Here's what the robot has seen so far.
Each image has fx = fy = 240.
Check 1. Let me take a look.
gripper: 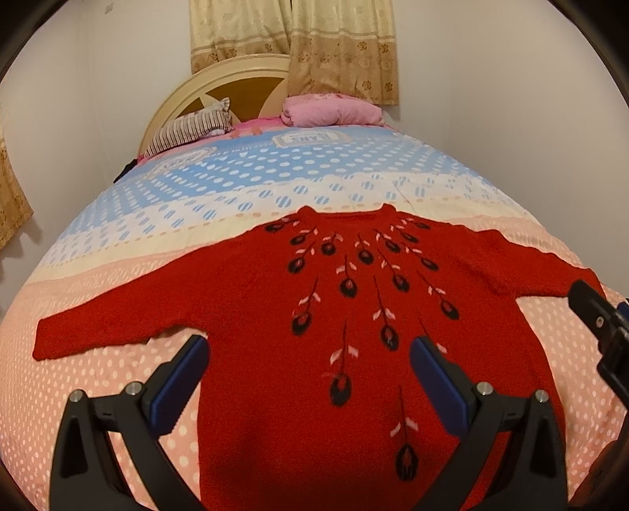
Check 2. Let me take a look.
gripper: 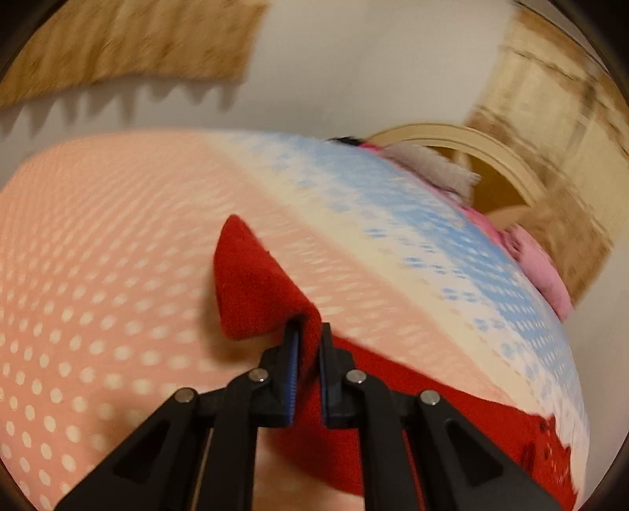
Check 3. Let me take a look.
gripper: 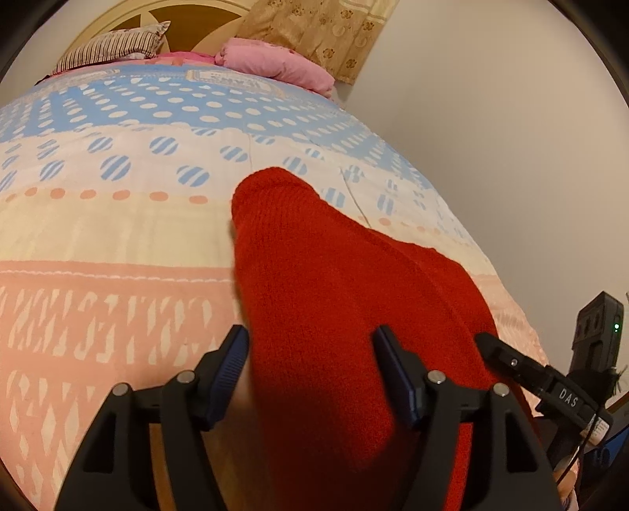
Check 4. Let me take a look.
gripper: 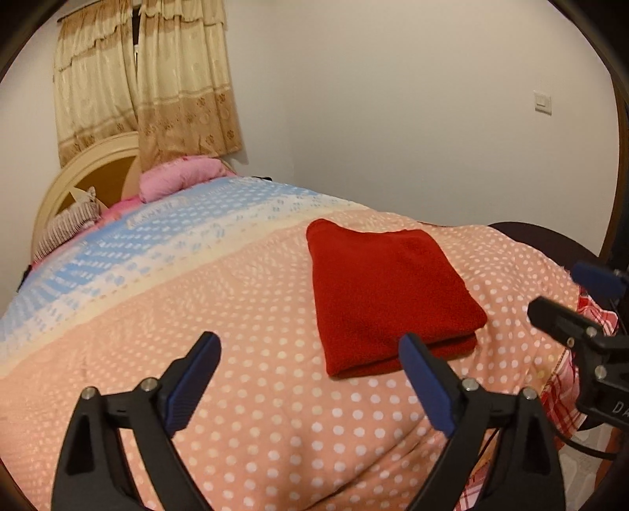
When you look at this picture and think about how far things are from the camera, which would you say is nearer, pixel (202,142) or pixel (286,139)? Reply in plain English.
Pixel (202,142).
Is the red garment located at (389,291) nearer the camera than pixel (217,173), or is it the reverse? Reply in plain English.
The red garment located at (389,291), it seems.
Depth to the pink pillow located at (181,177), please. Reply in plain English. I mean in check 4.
Somewhere near 118.7 cm.
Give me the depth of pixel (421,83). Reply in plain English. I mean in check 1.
It's roughly 134.4 cm from the lens.
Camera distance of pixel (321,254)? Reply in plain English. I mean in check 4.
Depth: 34.0 cm.
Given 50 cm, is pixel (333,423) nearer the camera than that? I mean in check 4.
yep
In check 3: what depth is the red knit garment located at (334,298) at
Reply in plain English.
I'd say 10.6 cm.
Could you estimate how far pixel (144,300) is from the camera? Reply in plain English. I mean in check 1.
The depth is 27.3 cm.
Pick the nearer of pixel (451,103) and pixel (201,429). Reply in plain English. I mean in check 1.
Going with pixel (201,429).
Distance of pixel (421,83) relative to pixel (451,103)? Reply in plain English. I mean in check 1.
About 30.2 cm, straight-line.
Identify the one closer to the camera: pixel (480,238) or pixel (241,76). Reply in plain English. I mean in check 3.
Closer: pixel (241,76)
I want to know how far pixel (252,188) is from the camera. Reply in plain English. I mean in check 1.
52.2 cm, roughly.
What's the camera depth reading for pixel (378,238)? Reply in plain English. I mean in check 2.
That's 34.5 cm.
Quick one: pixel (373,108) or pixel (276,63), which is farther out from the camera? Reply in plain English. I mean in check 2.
I think pixel (373,108).
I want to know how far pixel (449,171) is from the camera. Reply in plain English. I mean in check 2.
About 113.7 cm.
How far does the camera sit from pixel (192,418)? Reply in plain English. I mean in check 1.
Close to 16.6 cm.
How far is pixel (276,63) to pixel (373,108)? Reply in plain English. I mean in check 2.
They're about 79.8 cm apart.
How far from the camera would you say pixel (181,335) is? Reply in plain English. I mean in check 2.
I'd say 13.7 cm.
